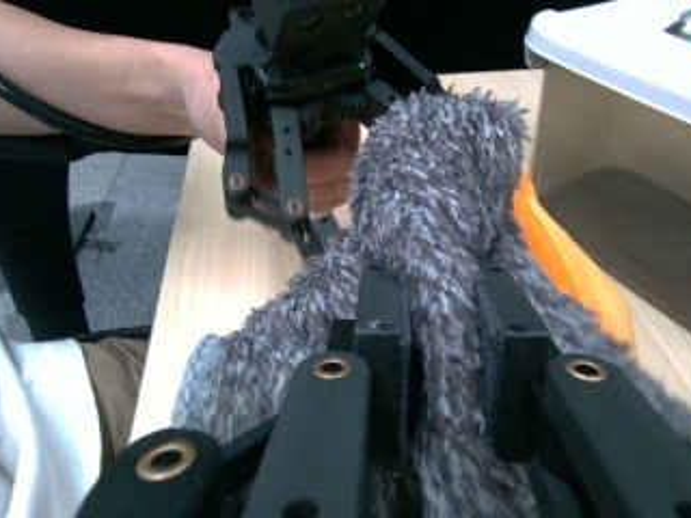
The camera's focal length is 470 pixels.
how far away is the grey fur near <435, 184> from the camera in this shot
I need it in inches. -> Around 3.9 inches
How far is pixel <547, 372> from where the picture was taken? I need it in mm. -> Around 67 millimetres
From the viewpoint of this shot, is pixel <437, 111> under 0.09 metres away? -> No
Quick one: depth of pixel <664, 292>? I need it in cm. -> Around 28.1 centimetres
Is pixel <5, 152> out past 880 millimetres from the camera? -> No
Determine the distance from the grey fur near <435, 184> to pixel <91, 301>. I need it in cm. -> Around 131.7 centimetres
